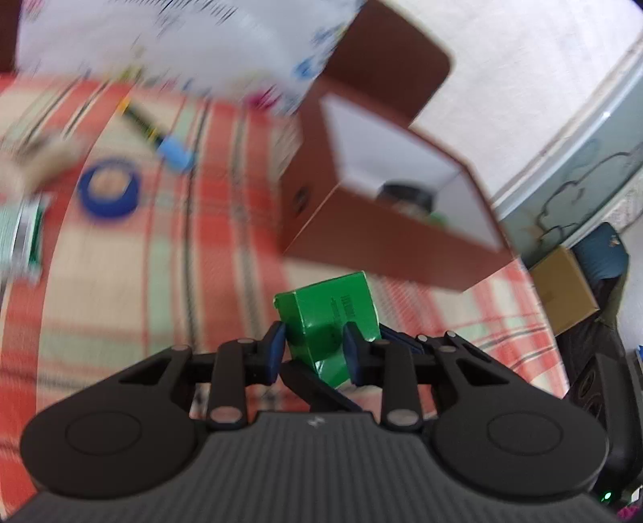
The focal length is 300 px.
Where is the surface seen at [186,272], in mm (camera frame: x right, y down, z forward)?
(-94, 10, 208)

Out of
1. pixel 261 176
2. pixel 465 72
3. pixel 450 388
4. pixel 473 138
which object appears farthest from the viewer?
pixel 473 138

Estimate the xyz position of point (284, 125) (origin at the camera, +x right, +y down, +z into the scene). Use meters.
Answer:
(-0.040, -0.187, 0.393)

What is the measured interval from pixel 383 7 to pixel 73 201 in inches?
17.32

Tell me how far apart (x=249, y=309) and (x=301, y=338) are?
0.292ft

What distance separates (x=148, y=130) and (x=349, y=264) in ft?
0.81

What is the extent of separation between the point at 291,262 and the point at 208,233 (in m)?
0.08

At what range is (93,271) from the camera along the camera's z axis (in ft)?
0.55

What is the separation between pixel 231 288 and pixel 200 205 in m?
0.08

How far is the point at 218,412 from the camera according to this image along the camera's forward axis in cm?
6.1

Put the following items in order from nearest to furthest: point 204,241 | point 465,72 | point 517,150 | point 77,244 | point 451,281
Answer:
point 77,244 < point 204,241 < point 451,281 < point 465,72 < point 517,150

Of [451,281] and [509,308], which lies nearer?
[451,281]

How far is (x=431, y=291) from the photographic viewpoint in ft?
1.17

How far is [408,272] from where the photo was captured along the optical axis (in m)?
0.32

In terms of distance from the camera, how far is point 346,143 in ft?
1.21

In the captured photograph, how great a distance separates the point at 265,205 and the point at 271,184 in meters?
0.04

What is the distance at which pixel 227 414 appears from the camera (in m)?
0.06

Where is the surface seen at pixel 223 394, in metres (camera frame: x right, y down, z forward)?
(-0.022, 0.034, 0.067)

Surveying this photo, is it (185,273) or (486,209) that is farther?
(486,209)

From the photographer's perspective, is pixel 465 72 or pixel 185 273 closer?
pixel 185 273

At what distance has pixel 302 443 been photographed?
2.07 inches

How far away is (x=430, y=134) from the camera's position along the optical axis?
0.55 m

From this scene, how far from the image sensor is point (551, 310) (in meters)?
1.07
